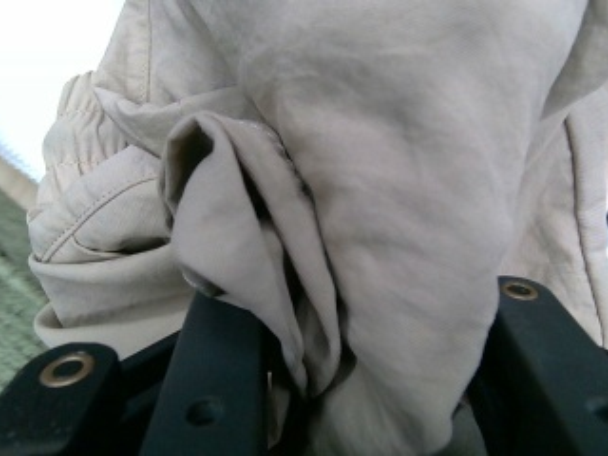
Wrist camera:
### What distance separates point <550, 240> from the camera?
Point <550, 240> sits about 5.6 inches away.

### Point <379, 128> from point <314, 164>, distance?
Around 0.5 inches, point to point.

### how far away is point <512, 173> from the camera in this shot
About 2.6 inches.

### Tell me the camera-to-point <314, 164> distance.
Approximately 2.7 inches.

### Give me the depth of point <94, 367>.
2.5 inches.

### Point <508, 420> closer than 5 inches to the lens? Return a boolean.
True

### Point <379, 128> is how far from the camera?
It's roughly 2.6 inches from the lens.

